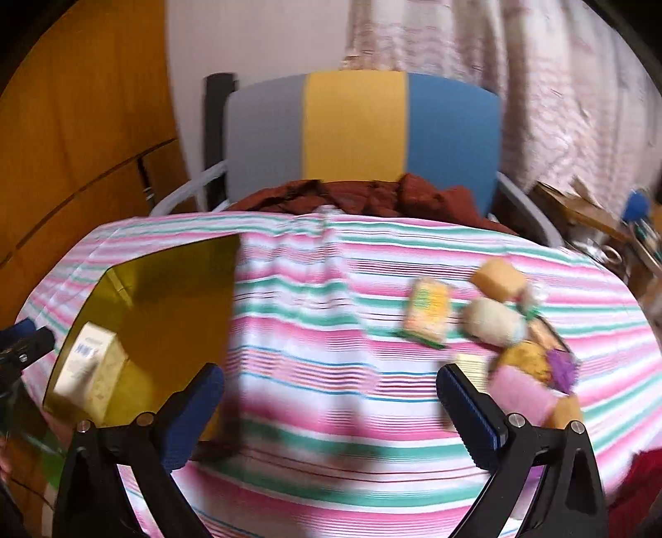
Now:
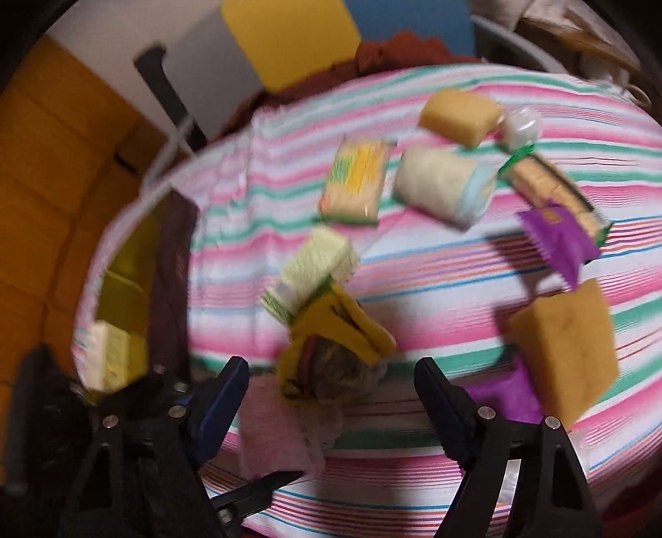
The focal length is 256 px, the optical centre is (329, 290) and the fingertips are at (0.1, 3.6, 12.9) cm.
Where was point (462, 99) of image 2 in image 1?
[506, 269]
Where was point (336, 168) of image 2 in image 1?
[418, 297]
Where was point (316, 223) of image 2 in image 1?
[394, 336]
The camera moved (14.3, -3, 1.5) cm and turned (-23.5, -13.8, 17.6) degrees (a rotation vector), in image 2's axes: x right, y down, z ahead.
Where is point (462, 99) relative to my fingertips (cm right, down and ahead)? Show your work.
Same point in image 1: (506, 269)
Lens distortion: too large to triangulate
Depth ≈ 16.9 cm
Right of the camera ≈ 12.8 cm
Down from the camera ≈ -18.3 cm
Offset = (right, down, depth) − fingertips = (12.8, -18.3, 16.9) − (0.1, 3.6, 12.9) = (12.7, -21.9, 4.0) cm
Would closing now pinch that exact spot? no
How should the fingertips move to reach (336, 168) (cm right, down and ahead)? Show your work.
Same point in image 1: (418, 297)
Lens distortion: small
Corrected for the turn = (418, 297) rotated by (23.5, 13.8, -17.6) degrees = (489, 135)
Shift in x = 489 − 336 = 153 px
Pixels from centre = 489 − 329 = 160 px
Depth = (focal length × move right − pixels from centre × move ahead) / shift = (256 × 14.3 − 160 × 1.5) / 153 = (3660.8 − 240) / 153 = 3420.8 / 153 = 22.4 cm
Right of the camera ≈ 0.7 cm
Down from the camera ≈ -11.6 cm
Offset = (right, down, depth) − fingertips = (0.7, -11.6, 22.4) − (0.1, 3.6, 12.9) = (0.6, -15.2, 9.5) cm
Would closing now pinch that exact spot? no
